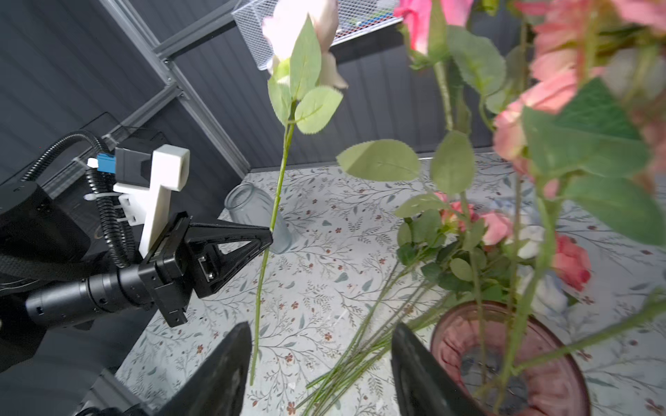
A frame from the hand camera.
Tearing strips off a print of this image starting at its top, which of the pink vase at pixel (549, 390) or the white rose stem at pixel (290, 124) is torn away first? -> the white rose stem
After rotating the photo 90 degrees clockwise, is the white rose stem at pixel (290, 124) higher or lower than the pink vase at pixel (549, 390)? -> higher
